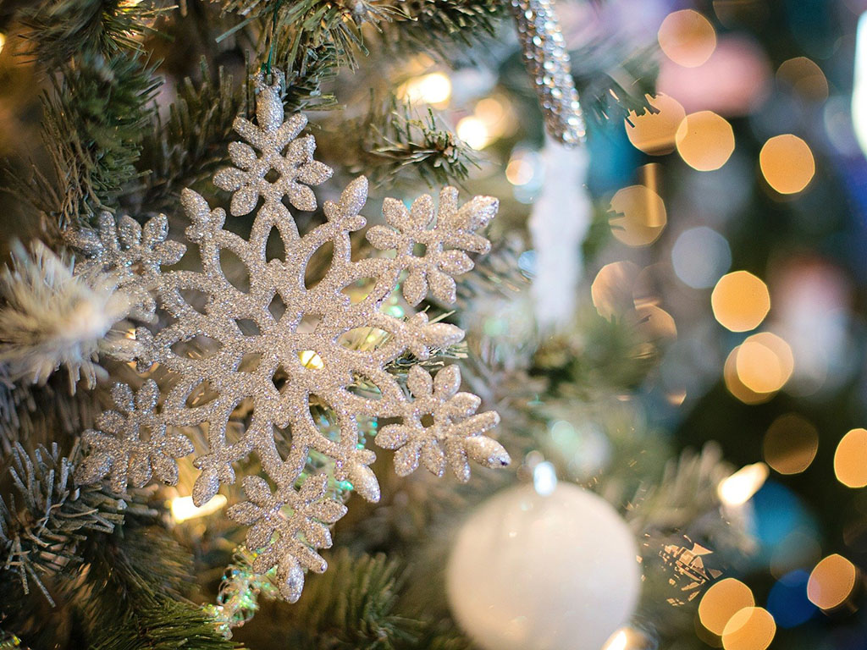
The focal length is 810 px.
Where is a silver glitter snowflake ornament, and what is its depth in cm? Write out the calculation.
Location: (298, 350)
Edge pixels: (255, 567), (355, 181)
Size in the image = sqrt((355 - 255)^2 + (567 - 181)^2) = 399 px
True size ≈ 9.3 cm
Depth = focal length * true size / size in the image = 810 * 9.3 / 399 = 18.9 cm
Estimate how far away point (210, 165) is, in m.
0.198
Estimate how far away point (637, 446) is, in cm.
24.9
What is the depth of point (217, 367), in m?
0.189
